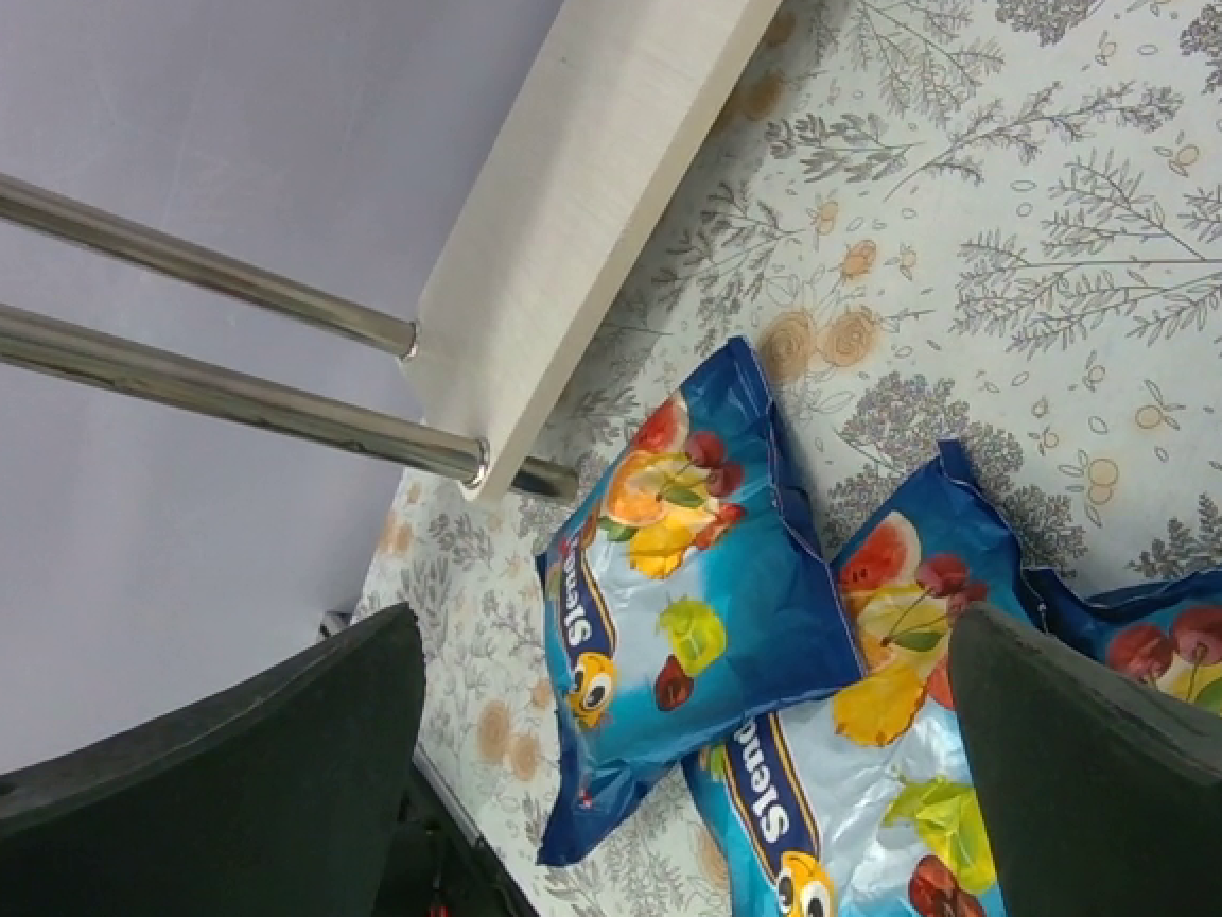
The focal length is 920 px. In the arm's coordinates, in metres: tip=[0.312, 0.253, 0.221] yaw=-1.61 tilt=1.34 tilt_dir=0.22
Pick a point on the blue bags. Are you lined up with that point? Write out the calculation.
Blue bags: pixel (694, 563)
Going straight down, the gripper lands at: (1194, 723)
Error right in the image ≈ -0.181 m
Error up in the image ≈ 0.083 m
Image right, in the arm's axes = (cos(yaw), sin(yaw)) = (cos(-1.61), sin(-1.61)) = (-0.039, -0.999)
Image up, in the arm's axes = (-sin(yaw), cos(yaw)) = (0.999, -0.039)
Move = error right × image right + error up × image up = -0.181 × (-0.039, -0.999) + 0.083 × (0.999, -0.039) = (0.090, 0.178) m
Goal = tip + move = (0.312, 0.253) + (0.090, 0.178) = (0.402, 0.431) m
Distance to move = √(0.090² + 0.178²) = 0.199 m
Lined up (within 0.02 m)? 0.199 ≥ 0.02, so no
